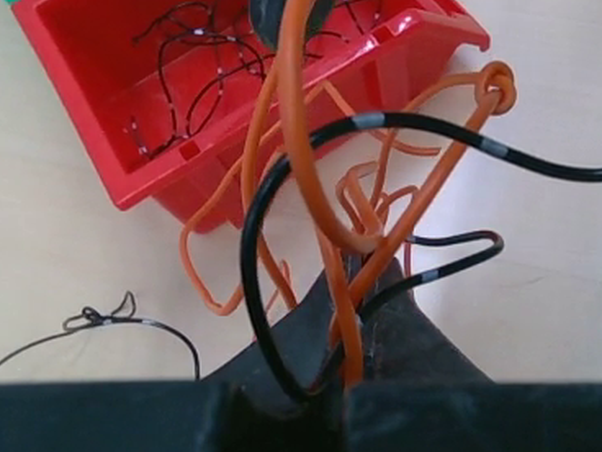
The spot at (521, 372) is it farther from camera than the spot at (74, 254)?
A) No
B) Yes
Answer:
A)
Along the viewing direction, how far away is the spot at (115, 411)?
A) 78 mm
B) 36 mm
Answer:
B)
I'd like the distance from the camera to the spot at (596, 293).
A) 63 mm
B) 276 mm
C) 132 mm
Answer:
B)
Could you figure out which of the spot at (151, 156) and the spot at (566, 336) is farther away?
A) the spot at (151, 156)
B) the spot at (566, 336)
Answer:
A)
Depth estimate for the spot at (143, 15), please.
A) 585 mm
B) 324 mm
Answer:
B)
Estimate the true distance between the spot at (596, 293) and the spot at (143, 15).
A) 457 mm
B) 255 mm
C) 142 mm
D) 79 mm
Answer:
B)
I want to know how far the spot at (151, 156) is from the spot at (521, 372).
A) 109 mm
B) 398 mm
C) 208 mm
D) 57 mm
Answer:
C)
